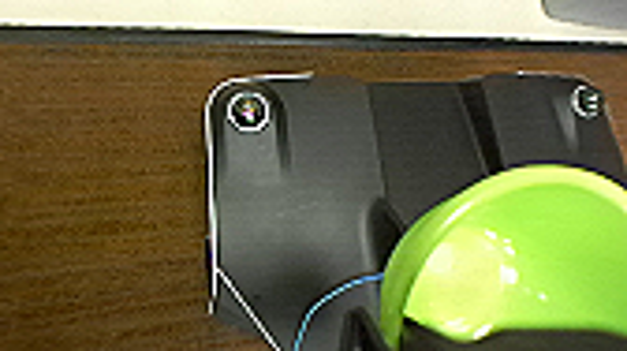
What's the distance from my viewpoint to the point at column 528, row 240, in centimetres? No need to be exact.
14 cm
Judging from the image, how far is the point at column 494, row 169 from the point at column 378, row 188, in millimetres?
201 mm
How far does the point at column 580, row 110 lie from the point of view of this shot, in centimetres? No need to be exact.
55 cm
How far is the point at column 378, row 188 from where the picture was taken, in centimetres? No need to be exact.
46 cm
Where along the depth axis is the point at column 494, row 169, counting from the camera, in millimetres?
521 mm
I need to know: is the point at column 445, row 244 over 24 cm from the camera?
no
